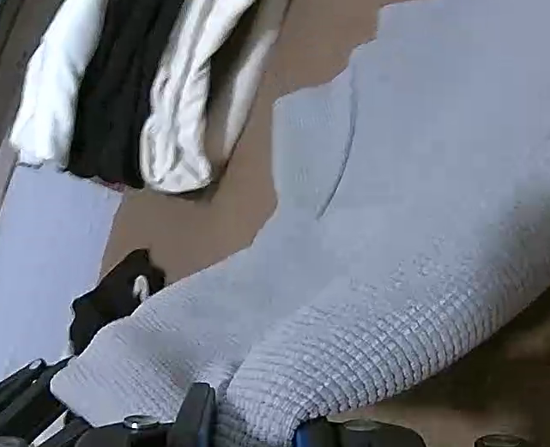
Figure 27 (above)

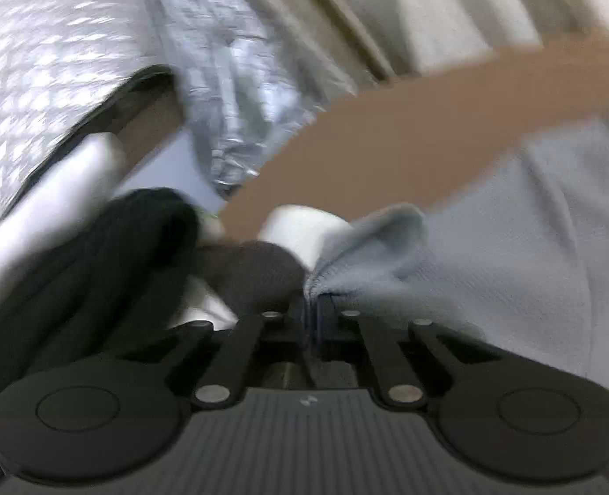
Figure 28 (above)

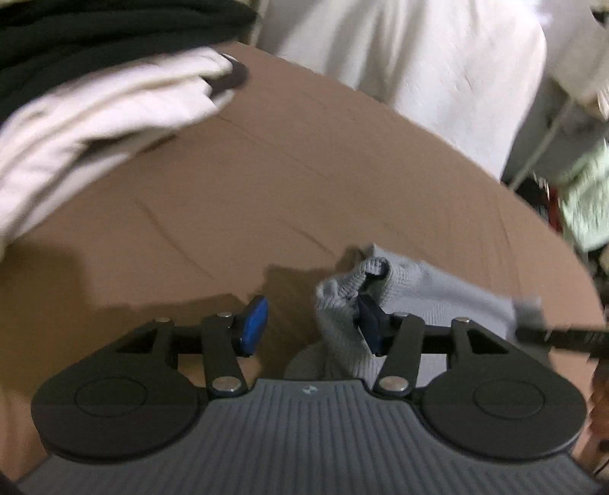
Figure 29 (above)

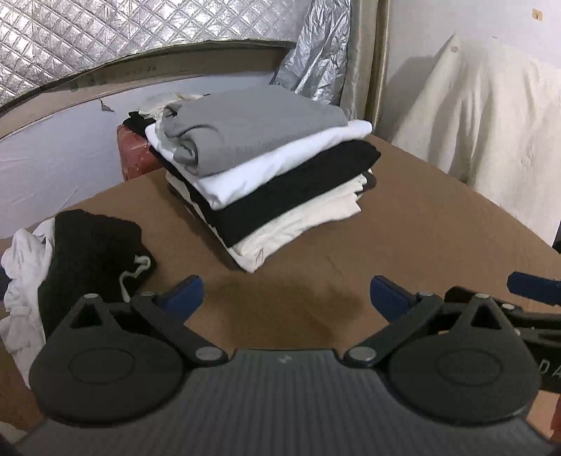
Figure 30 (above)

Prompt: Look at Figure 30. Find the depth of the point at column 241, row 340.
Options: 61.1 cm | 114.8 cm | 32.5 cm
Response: 32.5 cm

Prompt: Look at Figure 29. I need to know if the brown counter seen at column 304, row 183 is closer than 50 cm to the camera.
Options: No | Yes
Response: Yes

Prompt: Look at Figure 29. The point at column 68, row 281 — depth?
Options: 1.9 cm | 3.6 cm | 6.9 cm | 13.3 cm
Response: 13.3 cm

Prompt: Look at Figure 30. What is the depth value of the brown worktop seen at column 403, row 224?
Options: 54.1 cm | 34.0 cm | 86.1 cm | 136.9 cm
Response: 54.1 cm

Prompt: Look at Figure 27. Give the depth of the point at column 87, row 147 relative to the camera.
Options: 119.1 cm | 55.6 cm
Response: 55.6 cm

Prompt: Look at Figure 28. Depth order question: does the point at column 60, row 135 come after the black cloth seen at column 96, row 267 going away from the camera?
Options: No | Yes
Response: Yes

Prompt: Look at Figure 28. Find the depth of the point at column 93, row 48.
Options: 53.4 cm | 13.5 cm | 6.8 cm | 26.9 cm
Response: 53.4 cm

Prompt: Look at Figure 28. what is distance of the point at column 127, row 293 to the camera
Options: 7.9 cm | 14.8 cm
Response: 14.8 cm

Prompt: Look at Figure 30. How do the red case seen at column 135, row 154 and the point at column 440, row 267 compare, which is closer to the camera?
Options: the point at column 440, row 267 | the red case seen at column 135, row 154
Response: the point at column 440, row 267

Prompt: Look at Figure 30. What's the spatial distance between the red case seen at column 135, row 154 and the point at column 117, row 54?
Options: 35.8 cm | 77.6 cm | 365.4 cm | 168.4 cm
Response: 35.8 cm

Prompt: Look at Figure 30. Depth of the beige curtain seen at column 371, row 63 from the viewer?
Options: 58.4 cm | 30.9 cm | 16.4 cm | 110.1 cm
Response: 110.1 cm

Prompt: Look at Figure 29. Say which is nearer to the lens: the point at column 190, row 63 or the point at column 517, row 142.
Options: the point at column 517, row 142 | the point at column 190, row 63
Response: the point at column 190, row 63

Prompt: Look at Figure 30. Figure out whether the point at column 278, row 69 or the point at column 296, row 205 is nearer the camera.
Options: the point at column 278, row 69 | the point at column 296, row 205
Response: the point at column 296, row 205

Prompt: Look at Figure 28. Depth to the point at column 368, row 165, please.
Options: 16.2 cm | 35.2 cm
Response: 35.2 cm

